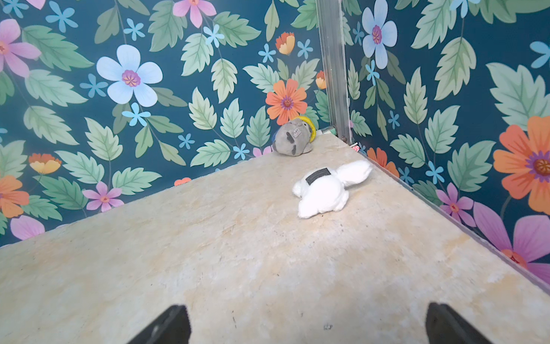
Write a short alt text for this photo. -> Two small soft-looking toys lie near the corner of a beige surface enclosed by floral-patterned walls.
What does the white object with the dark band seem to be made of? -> Soft, fluffy plush fabric
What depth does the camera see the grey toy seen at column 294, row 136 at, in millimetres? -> 457
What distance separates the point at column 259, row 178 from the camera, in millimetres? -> 446
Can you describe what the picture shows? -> A white plush toy with a dark band and a grey toy with a bit of yellow sit on a beige, marbled surface near the corner of two dark teal walls covered in colourful flowers and leaves, with dark gripper tips at the bottom edge.
